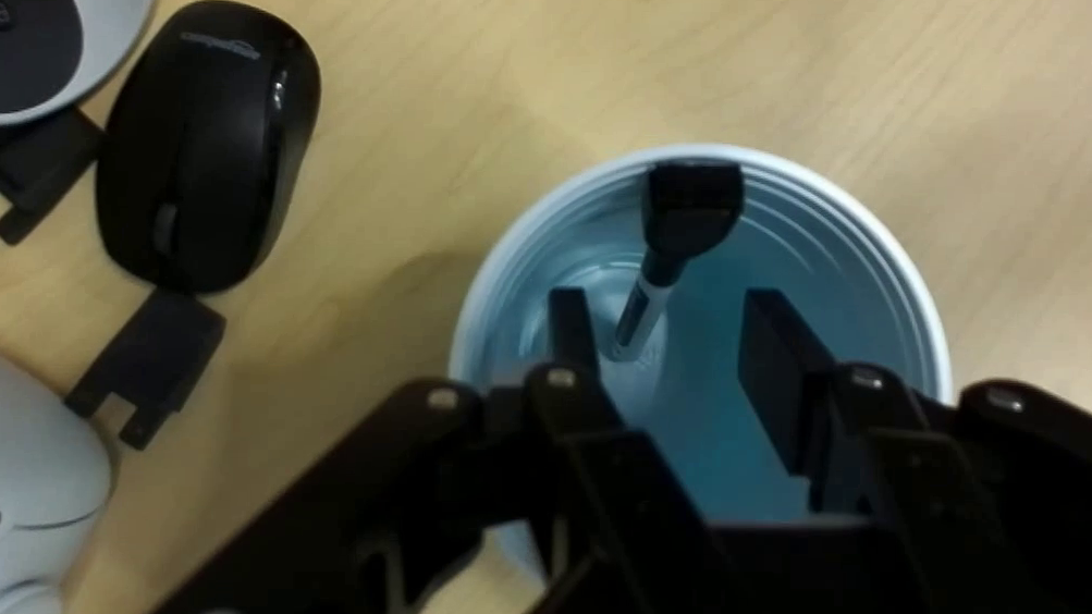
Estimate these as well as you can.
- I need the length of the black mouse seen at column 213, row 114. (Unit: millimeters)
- Around 94 mm long.
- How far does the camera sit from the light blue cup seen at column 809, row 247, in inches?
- The camera is 6.9 in from the light blue cup seen at column 809, row 247.
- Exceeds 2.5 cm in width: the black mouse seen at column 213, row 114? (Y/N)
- Y
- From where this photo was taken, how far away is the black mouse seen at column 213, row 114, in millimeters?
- Roughly 248 mm.
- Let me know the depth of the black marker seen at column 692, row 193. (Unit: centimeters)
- I'd say 15.5 cm.
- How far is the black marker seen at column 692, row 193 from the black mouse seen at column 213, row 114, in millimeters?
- Best guess: 162 mm.
